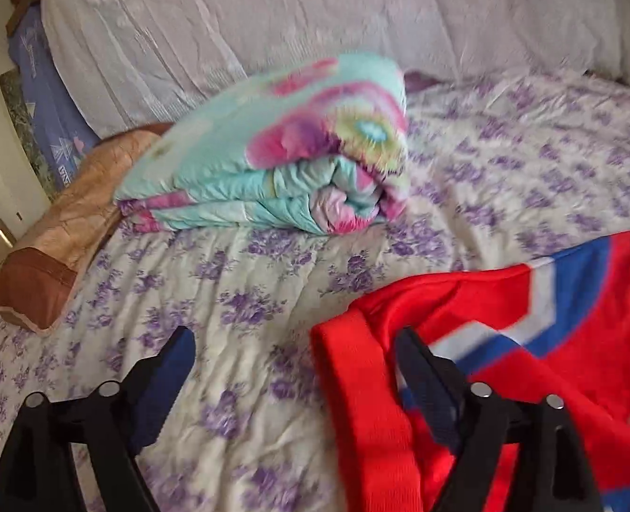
Estimate depth: the point at (202, 411). Roughly is fine. Tell me briefly.
Answer: Approximately 0.20 m.
Point to the white-covered headboard.
Answer: (344, 14)
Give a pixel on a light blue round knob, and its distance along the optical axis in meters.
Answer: I can't answer that: there isn't a light blue round knob in the photo.
Does the gap between the lens and the point at (488, 311) exceed 0.11 m?
Answer: Yes.
The purple-flowered bedspread at (221, 293) and the point at (497, 93): which one is nearer to the camera? Tell me briefly.
Answer: The purple-flowered bedspread at (221, 293), it seems.
Point to the brown pillow.
Answer: (60, 237)
At which pixel can you see a ribbed red waistband, and how far away, in meters?
Answer: (368, 416), 0.15 m
